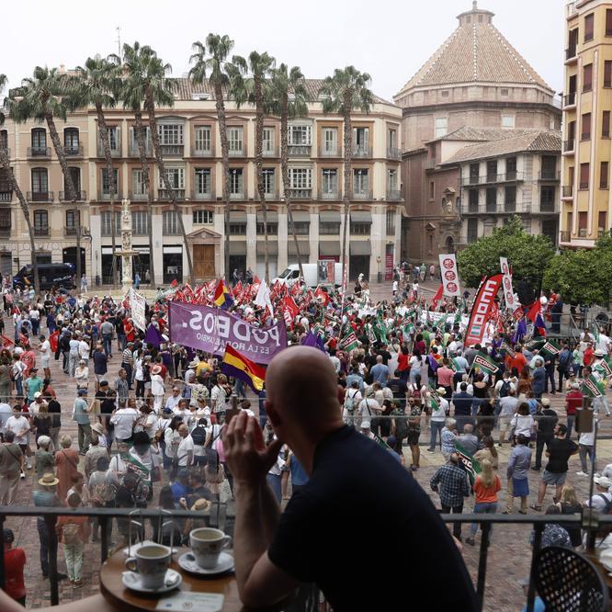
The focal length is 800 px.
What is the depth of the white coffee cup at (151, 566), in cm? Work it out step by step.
Endpoints: (149, 542), (149, 589)
Physical size ≈ 16.3 cm
Apparent size = 589 − 542 = 47 px
Distance from the camera = focal length × physical size ÷ apparent size = 800 × 16.3 ÷ 47 = 277.4 cm
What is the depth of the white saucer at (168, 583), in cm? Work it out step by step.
Endpoints: (122, 584), (182, 580)
Physical size ≈ 20.8 cm
Apparent size = √((182 − 122)² + (584 − 580)²) = 60 px
Distance from the camera = focal length × physical size ÷ apparent size = 800 × 20.8 ÷ 60 = 277.3 cm
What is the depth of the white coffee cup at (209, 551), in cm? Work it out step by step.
Endpoints: (208, 527), (208, 570)
Physical size ≈ 15.3 cm
Apparent size = 570 − 527 = 43 px
Distance from the camera = focal length × physical size ÷ apparent size = 800 × 15.3 ÷ 43 = 284.7 cm
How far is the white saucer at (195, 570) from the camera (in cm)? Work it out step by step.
Endpoints: (177, 563), (234, 565)
Physical size ≈ 20.5 cm
Apparent size = √((234 − 177)² + (565 − 563)²) = 57 px
Distance from the camera = focal length × physical size ÷ apparent size = 800 × 20.5 ÷ 57 = 287.7 cm
